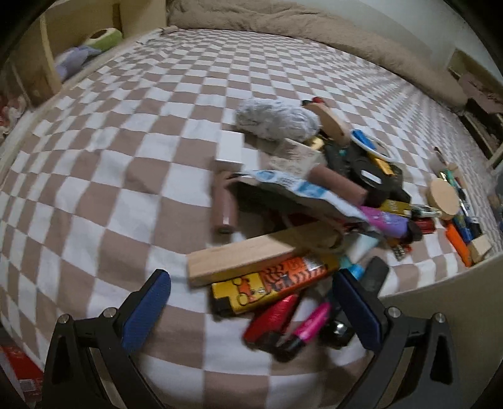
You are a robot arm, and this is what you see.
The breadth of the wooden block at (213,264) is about 1.9 cm.
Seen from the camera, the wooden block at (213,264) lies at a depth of 10.7 cm.
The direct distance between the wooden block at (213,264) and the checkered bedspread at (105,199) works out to 10.7 cm.
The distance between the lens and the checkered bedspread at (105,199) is 12.6 cm.
